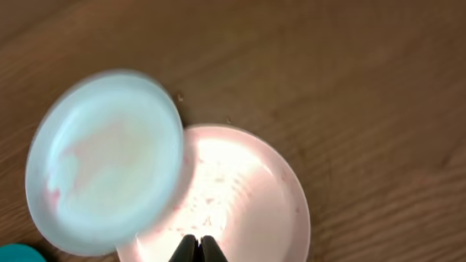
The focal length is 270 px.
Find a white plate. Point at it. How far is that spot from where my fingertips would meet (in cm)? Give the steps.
Where the fingertips would meet: pixel (196, 250), depth ≈ 9.5 cm
White plate: pixel (105, 155), depth ≈ 28.6 cm
Ahead = object depth - fingertip depth = 28.6 - 9.5 = 19.1 cm
Right of the fingertips ≈ -9.6 cm
Down from the fingertips ≈ -2.9 cm
Straight-line distance = √(ahead² + right² + down²) = √(19.1² + (-9.6)² + (-2.9)²) = 21.6 cm
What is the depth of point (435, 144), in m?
0.264
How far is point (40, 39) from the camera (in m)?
0.361
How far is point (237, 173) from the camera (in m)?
0.280
